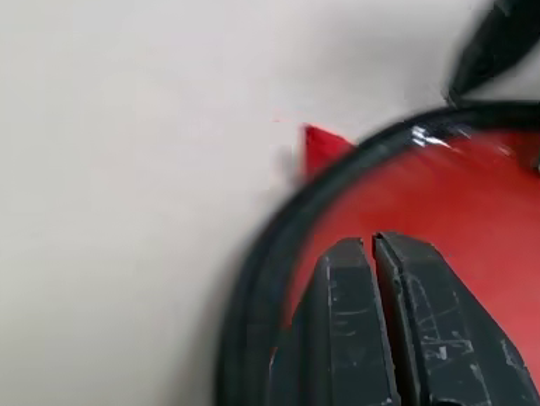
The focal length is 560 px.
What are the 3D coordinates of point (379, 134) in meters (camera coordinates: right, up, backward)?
(0.034, 0.021, -0.169)

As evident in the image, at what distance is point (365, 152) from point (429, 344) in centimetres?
10.6

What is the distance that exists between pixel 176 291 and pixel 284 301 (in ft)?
0.111

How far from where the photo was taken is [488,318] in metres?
0.069

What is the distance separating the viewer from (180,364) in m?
0.138

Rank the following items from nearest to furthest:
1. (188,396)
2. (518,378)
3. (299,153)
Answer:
(518,378), (188,396), (299,153)

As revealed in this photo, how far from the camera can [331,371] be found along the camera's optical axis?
63mm

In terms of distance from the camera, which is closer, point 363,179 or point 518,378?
point 518,378

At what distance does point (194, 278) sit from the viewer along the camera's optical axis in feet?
0.507

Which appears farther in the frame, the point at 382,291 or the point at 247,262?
the point at 247,262

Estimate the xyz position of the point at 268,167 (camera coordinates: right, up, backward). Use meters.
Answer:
(0.000, 0.011, -0.182)

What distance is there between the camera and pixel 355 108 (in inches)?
7.77

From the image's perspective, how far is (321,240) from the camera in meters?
0.146

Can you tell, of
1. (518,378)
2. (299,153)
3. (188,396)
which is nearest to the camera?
(518,378)

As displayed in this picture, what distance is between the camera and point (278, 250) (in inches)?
5.73

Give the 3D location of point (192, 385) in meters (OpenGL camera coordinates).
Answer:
(-0.018, -0.044, -0.134)

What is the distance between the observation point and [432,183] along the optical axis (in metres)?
0.160

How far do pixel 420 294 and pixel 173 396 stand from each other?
81 mm

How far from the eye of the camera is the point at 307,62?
0.711ft

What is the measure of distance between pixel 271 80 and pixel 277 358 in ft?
0.504

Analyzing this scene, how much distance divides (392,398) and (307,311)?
0.063 feet

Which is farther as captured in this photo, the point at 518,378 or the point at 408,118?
the point at 408,118

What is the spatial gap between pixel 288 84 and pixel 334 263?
5.44 inches
